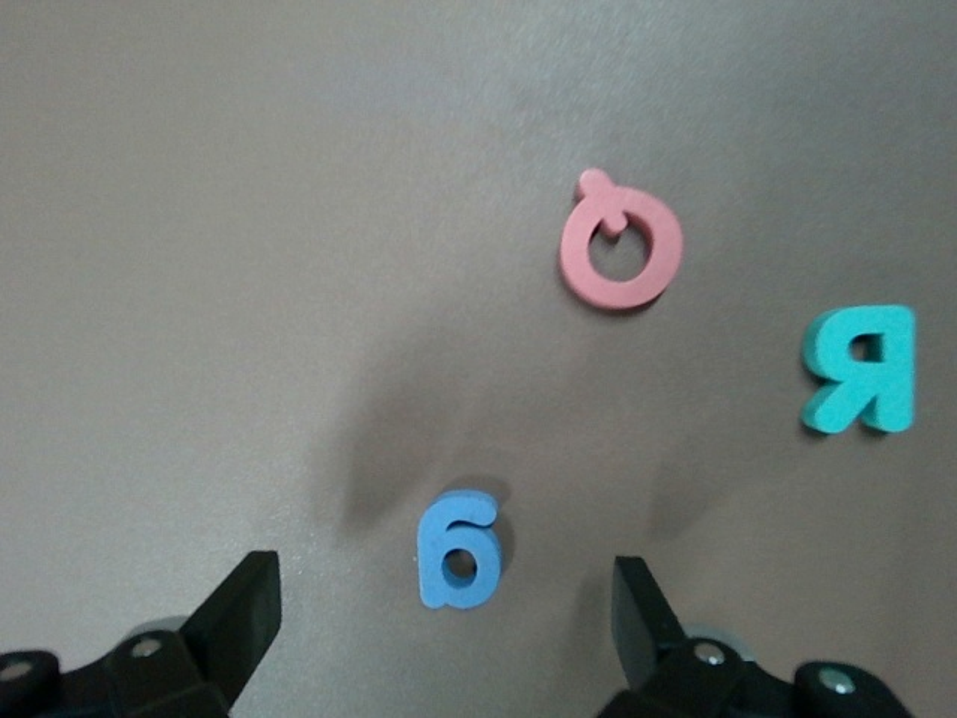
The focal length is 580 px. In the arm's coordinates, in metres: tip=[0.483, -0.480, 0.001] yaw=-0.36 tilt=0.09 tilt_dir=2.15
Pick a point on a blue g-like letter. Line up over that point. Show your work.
Blue g-like letter: at (456, 551)
Going straight down, the gripper lands at: (447, 582)
Error right in the picture ≈ 0.002 m
Error up in the picture ≈ 0.006 m
Picture right, in the arm's axes = (cos(yaw), sin(yaw)) = (cos(-0.36), sin(-0.36)) = (0.936, -0.352)
Picture up, in the arm's axes = (-sin(yaw), cos(yaw)) = (0.352, 0.936)
Move = error right × picture right + error up × picture up = 0.002 × (0.936, -0.352) + 0.006 × (0.352, 0.936) = (0.004, 0.005) m
Target = tip + move = (0.483, -0.480) + (0.004, 0.005) = (0.487, -0.475) m
Length of the move = √(0.004² + 0.005²) = 0.006 m
Lined up already (within 0.02 m)? 0.006 < 0.02, so yes
